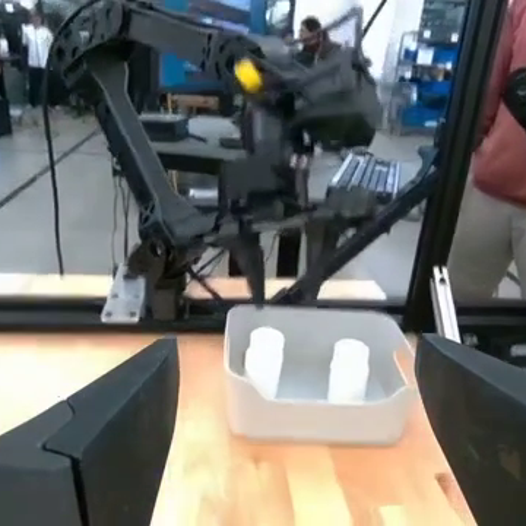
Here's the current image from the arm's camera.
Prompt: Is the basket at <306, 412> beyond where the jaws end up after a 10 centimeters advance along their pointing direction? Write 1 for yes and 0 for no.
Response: 1

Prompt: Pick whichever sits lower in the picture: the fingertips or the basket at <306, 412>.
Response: the basket at <306, 412>

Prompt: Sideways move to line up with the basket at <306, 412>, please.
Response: 4.0 centimeters to the right

